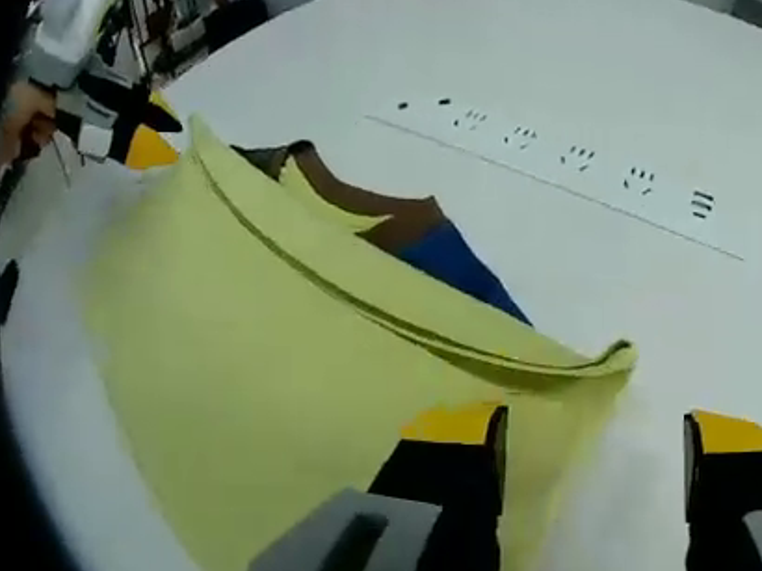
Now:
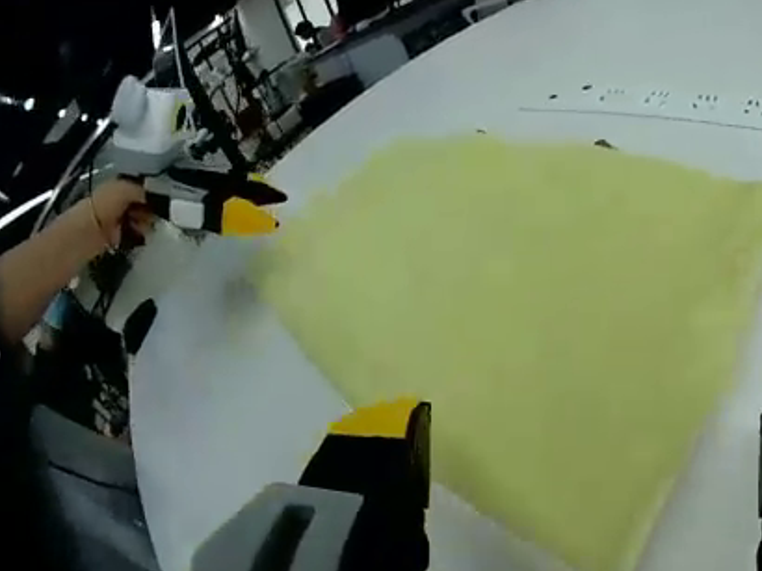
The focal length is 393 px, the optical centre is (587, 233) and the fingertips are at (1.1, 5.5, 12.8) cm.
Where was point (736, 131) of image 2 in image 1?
[604, 212]
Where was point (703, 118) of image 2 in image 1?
[566, 183]
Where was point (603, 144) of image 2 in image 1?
[430, 203]
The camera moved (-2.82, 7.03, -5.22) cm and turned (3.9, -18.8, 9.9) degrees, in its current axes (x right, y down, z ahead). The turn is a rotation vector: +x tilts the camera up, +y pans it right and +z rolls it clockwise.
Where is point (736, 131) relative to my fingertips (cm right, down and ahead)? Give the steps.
Match in image 1: (604, 212)
Lens distortion: too large to triangulate
Depth by eye ≈ 26.1 cm
Right of the camera ≈ 10.7 cm
Down from the camera ≈ -7.3 cm
From the fingertips = (right, down, depth) − fingertips = (10.7, -7.3, 26.1) − (1.1, 5.5, 12.8) = (9.6, -12.8, 13.3) cm
Between the fingers? no
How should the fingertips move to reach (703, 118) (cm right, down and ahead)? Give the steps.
Match in image 1: (566, 183)
Lens distortion: too large to triangulate
Depth by eye ≈ 28.2 cm
Right of the camera ≈ 8.9 cm
Down from the camera ≈ -8.8 cm
From the fingertips = (right, down, depth) − fingertips = (8.9, -8.8, 28.2) − (1.1, 5.5, 12.8) = (7.8, -14.3, 15.4) cm
Between the fingers? no
